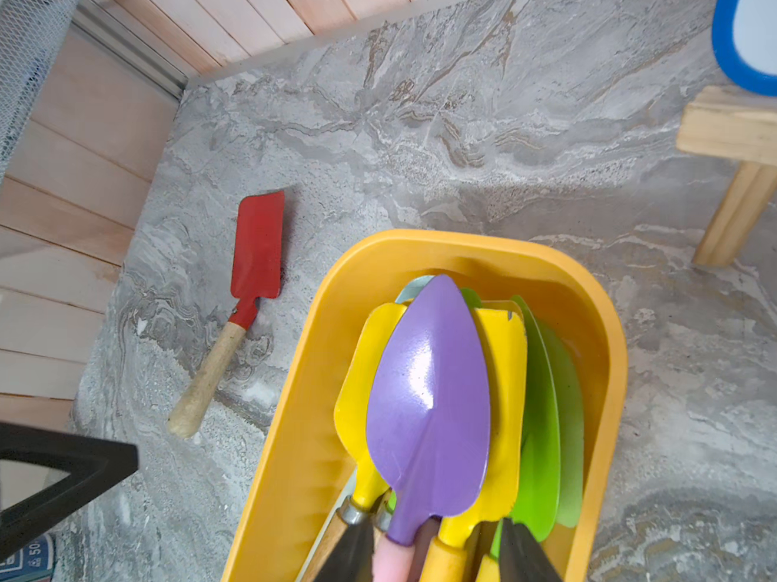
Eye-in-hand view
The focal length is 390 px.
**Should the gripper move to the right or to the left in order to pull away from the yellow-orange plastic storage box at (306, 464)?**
right

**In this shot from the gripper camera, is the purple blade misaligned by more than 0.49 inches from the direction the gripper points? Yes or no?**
yes

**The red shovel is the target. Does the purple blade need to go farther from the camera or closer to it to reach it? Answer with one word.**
farther

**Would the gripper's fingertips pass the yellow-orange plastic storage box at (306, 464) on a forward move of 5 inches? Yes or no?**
yes

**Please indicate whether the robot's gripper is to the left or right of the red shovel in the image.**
right

